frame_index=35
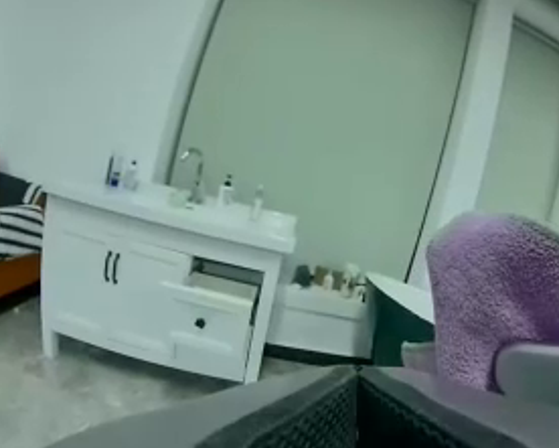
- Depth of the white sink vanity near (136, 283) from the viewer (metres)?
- 1.16 meters.
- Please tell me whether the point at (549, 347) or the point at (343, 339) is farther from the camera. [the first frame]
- The point at (343, 339).
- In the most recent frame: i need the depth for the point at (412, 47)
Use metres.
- 1.58 meters.
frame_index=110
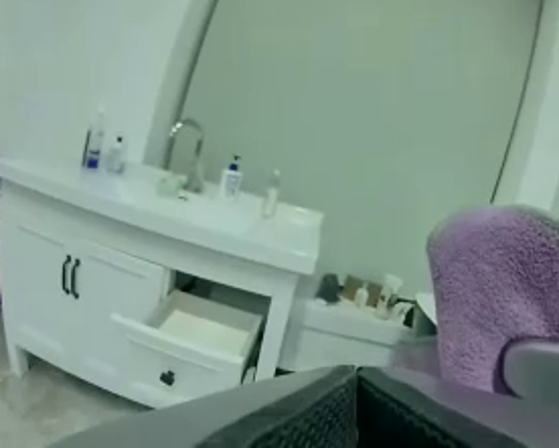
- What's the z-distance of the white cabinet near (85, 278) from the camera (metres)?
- 0.83 meters.
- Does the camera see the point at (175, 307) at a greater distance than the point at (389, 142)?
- No.
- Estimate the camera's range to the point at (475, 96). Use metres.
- 1.15 meters.
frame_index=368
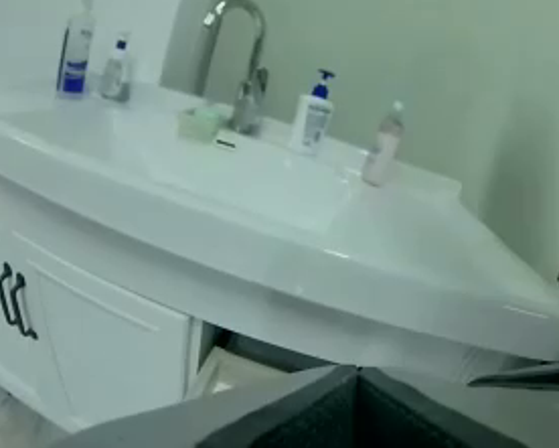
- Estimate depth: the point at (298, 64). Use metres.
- 0.78 meters.
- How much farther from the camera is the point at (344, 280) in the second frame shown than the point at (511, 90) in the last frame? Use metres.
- 0.72 meters.
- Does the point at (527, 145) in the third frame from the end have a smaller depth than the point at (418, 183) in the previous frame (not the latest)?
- No.
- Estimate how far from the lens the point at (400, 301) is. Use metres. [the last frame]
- 0.21 meters.
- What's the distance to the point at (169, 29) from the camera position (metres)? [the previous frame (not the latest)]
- 1.13 meters.
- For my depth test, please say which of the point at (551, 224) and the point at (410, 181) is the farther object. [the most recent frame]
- The point at (551, 224).
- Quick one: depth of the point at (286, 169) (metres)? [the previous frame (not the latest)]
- 1.33 meters.
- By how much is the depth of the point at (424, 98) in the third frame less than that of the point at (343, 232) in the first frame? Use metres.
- 1.02 meters.
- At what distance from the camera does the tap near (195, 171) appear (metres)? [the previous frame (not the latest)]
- 1.12 meters.
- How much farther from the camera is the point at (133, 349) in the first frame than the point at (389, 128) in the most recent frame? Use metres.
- 0.65 meters.
